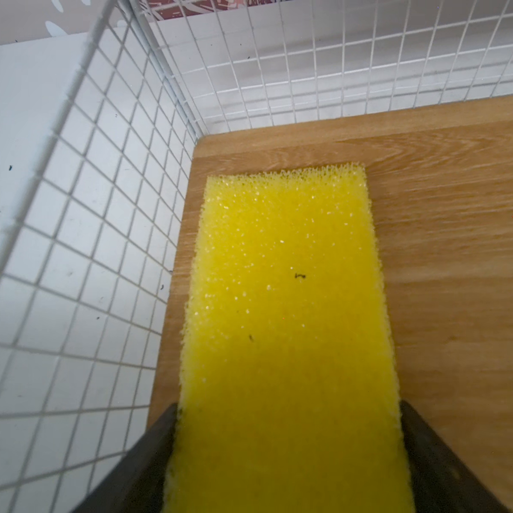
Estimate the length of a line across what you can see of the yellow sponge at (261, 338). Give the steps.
Actual span ≈ 6.7 cm
Edges: (182, 338), (390, 338)
Apparent span = 390 − 182 = 208 px
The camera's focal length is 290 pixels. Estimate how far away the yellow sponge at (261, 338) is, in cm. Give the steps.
Distance = focal length × actual span / apparent span = 290 × 6.7 / 208 = 9.3 cm
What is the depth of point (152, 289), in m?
0.12
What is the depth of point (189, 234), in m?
0.14
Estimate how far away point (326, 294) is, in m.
0.10
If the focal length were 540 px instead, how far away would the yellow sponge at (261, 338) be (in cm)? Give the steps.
Distance = focal length × actual span / apparent span = 540 × 6.7 / 208 = 17.4 cm
